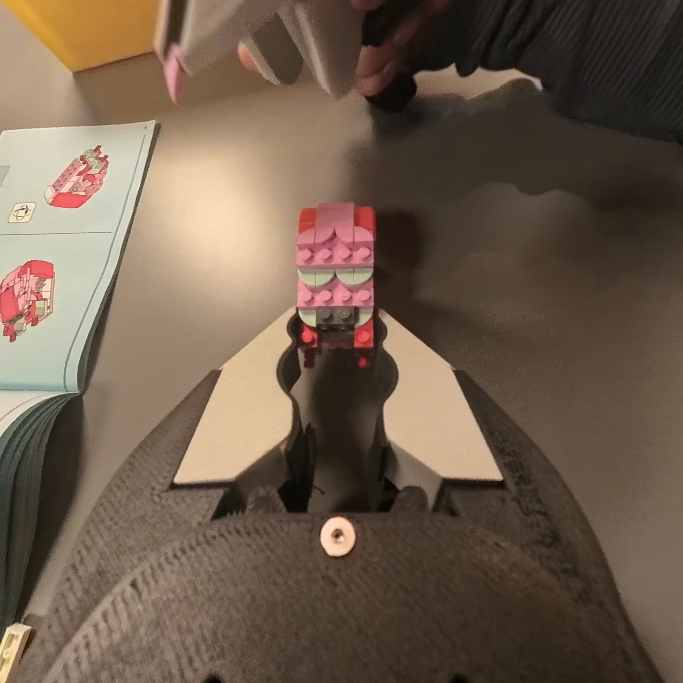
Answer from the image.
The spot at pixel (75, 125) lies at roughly twenty-two centimetres from the camera.
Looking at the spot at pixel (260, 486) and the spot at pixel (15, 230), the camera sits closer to the spot at pixel (260, 486).
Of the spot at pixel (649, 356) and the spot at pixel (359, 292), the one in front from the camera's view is the spot at pixel (359, 292).
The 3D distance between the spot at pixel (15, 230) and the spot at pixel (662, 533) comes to thirty-nine centimetres.
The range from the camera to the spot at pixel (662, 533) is twelve centimetres.
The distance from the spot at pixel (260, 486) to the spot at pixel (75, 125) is thirty-one centimetres.
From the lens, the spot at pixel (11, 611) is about twelve centimetres away.
